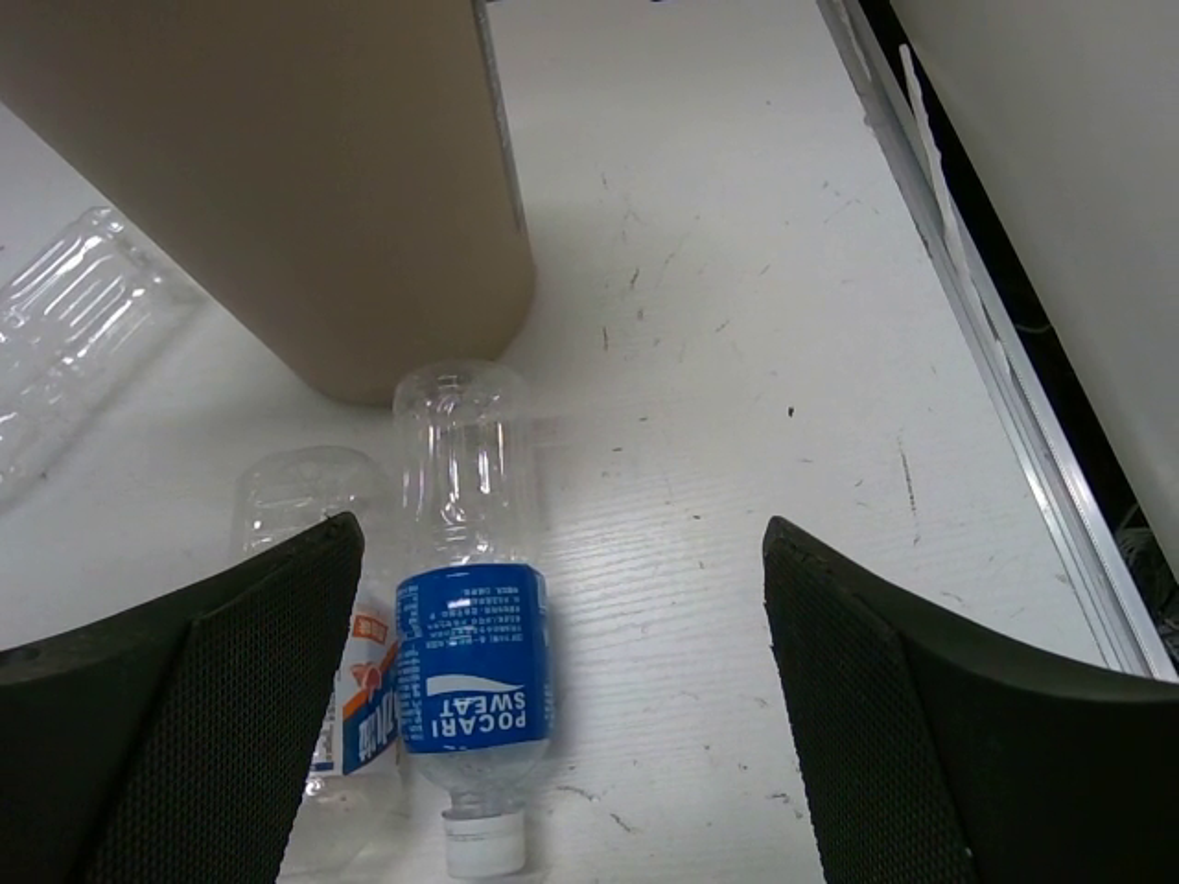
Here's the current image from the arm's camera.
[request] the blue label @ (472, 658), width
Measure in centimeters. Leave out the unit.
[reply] 5.9
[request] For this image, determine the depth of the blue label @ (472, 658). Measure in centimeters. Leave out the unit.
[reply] 27.5
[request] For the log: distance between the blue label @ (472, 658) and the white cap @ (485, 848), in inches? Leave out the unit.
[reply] 2.8
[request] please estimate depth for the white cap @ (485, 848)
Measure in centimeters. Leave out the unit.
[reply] 26.8
